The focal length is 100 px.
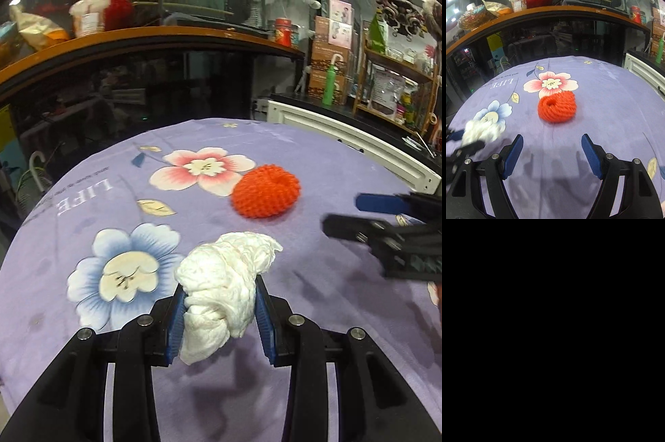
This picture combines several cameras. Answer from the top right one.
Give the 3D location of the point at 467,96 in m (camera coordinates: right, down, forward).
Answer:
(-0.581, -0.086, 0.502)

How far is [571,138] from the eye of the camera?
181mm

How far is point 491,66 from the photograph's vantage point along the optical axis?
798 millimetres

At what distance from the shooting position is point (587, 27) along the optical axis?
127.1 cm

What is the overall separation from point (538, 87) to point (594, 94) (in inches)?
6.28

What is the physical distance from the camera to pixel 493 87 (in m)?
0.351

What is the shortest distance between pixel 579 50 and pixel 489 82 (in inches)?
45.56

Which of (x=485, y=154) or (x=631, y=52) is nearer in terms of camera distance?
(x=485, y=154)

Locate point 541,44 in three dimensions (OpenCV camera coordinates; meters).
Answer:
(-0.205, -0.963, 1.312)

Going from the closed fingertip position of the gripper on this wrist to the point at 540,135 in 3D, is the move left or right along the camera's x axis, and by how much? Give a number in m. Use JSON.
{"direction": "left", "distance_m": 0.025}

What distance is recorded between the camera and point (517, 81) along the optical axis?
0.348m

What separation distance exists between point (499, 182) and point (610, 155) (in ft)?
0.288

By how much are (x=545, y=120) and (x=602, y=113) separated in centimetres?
12.5

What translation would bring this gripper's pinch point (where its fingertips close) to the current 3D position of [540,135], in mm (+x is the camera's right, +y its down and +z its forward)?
(-25, 14, 61)

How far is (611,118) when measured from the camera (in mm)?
197

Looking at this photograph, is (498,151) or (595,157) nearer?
(595,157)

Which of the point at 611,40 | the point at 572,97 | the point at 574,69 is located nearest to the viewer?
the point at 572,97

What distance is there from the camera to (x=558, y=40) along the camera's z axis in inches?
64.14

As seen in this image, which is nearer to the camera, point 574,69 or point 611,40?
point 574,69

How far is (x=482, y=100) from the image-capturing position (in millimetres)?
301

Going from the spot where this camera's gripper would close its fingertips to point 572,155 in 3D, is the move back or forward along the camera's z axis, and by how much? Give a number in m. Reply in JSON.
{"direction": "forward", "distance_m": 0.028}

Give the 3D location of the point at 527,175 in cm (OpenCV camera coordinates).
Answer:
(-4.4, 10.7, 13.9)

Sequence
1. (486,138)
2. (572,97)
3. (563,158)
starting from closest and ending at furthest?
1. (486,138)
2. (563,158)
3. (572,97)

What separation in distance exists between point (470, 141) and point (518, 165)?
0.088 meters

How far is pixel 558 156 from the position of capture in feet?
0.518

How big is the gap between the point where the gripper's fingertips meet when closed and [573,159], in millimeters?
61

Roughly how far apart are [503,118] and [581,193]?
0.748ft
